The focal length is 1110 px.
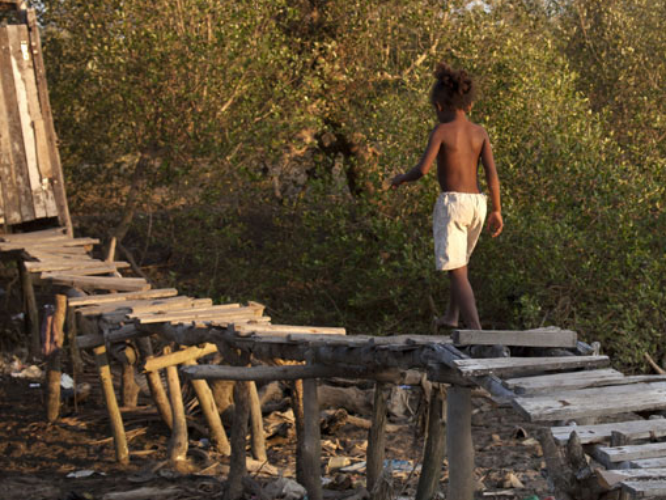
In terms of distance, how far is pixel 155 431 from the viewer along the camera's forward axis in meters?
11.2

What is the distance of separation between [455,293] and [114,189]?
29.4ft

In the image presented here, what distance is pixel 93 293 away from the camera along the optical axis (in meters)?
10.8

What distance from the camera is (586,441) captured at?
5.14 metres

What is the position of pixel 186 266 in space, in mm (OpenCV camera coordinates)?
(-1992, 230, 15781)

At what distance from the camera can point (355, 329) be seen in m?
12.2

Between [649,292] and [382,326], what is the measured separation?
2.94 metres

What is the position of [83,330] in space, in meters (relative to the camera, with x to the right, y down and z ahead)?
(-3.12, 1.03, 14.65)

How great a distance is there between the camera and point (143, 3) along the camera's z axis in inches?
482

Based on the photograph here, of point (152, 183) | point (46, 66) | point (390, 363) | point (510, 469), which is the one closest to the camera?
point (390, 363)

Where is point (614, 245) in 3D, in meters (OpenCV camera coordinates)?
(2.69, -0.05, 10.39)

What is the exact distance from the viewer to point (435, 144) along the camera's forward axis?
7000mm

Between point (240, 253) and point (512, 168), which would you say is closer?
point (512, 168)

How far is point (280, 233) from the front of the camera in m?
13.5

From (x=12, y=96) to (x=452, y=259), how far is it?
22.8ft

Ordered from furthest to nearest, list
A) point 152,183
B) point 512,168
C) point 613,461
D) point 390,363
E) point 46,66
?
point 46,66 > point 152,183 > point 512,168 > point 390,363 > point 613,461

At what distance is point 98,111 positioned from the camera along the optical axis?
44.2 ft

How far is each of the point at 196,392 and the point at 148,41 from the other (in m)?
4.33

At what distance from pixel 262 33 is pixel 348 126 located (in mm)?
1424

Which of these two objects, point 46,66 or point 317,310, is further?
point 46,66

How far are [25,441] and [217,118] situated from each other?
394 cm

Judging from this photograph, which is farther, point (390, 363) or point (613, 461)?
point (390, 363)

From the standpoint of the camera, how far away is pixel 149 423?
11416 millimetres
